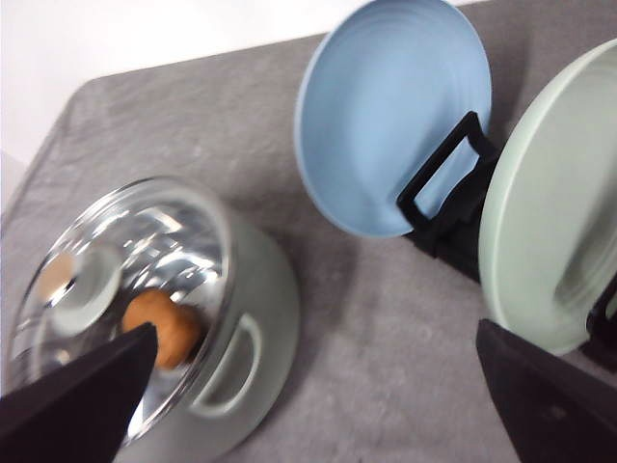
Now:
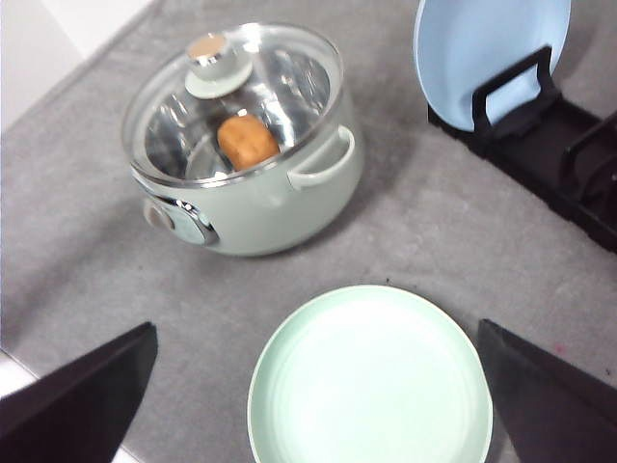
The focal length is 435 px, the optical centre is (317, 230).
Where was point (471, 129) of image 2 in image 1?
[411, 230]
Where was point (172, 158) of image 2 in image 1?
hidden
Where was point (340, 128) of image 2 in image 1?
[244, 318]
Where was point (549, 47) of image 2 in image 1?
[473, 112]
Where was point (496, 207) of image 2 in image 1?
[464, 328]
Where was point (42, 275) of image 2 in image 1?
out of view
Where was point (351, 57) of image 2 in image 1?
[266, 144]
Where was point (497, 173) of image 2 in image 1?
[456, 275]
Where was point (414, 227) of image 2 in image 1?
[375, 374]
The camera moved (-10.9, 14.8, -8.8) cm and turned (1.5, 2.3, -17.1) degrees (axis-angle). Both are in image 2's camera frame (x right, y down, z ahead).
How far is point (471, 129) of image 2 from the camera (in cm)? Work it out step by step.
Same point in image 1: (411, 230)
Lens distortion: small
Without the rotation = (411, 230) rotated by (-1.5, -2.3, 17.1) degrees = (387, 266)
Parallax in y = 266 - 129 = 137 px
Pixels from centre = 266 - 230 = 36 px
Depth = (focal length × move down - pixels from centre × move ahead) / parallax = (435 × 14.8 - 36 × (-8.8)) / 137 = (6438 - (-316.8)) / 137 = 6754.8 / 137 = 49.3 cm
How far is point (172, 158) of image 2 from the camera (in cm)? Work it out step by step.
Same point in image 1: hidden, so can't triangulate
Depth by eye ≈ 49.7 cm
